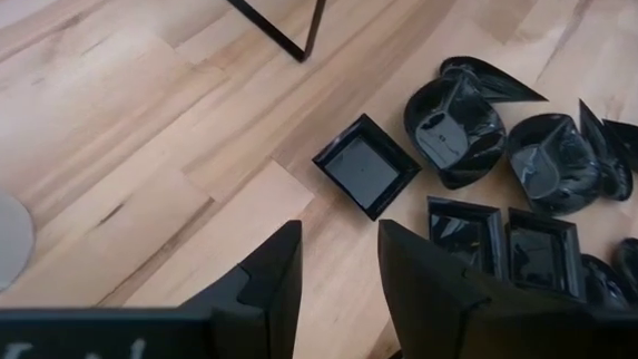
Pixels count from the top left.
Relative to the camera, the square plate at pixel (365,164) sits at a depth of twenty-eight centimetres.
The distance separating the square plate at pixel (365,164) and the spot at pixel (547,12) is roughly thirty-two centimetres.
From the camera's viewpoint, the closer of the spot at pixel (190,326) and the spot at pixel (547,12) is the spot at pixel (190,326).
The actual distance between the spot at pixel (150,146) and the spot at pixel (209,269) is close to ten centimetres.
The spot at pixel (226,5) sits thirty-one centimetres from the camera.
